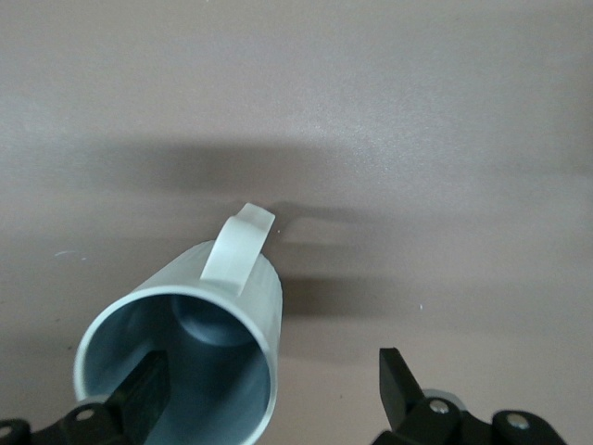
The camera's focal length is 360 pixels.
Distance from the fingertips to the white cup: 8.4 cm.
